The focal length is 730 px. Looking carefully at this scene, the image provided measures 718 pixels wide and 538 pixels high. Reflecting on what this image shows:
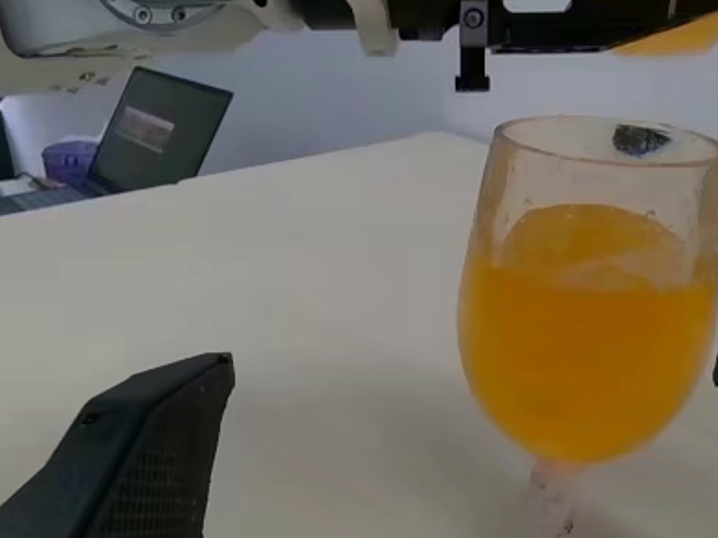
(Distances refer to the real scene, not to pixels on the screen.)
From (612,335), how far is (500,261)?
1.35 inches

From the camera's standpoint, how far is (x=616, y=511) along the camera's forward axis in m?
0.303

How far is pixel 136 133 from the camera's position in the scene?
3.737 feet

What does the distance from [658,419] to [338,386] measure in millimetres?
225

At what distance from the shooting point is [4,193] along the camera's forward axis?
115.7 cm

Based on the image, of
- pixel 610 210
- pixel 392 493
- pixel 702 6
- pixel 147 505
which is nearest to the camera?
pixel 147 505

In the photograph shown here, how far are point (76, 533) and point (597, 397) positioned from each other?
0.156m

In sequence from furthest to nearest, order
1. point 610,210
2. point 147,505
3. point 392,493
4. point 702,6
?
point 392,493 → point 702,6 → point 610,210 → point 147,505

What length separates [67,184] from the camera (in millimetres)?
1188

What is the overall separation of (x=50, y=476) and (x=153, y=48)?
0.247 meters

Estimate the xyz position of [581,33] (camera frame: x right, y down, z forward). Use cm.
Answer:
(7.3, -7.7, 23.6)

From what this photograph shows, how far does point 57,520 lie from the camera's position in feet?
0.206

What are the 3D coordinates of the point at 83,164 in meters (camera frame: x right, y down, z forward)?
(-0.439, -0.166, 1.196)

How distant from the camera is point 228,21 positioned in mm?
279

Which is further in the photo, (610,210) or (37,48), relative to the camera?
(37,48)

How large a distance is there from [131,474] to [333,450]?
29.0 cm

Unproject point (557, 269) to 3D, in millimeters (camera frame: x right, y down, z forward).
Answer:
(50, 0, 180)

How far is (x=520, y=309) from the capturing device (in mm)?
188

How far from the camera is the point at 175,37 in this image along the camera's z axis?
0.277 metres

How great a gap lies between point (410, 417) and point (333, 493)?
0.069m

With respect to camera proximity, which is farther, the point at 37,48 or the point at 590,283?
the point at 37,48

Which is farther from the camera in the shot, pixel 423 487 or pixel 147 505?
pixel 423 487

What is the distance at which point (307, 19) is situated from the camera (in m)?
0.273
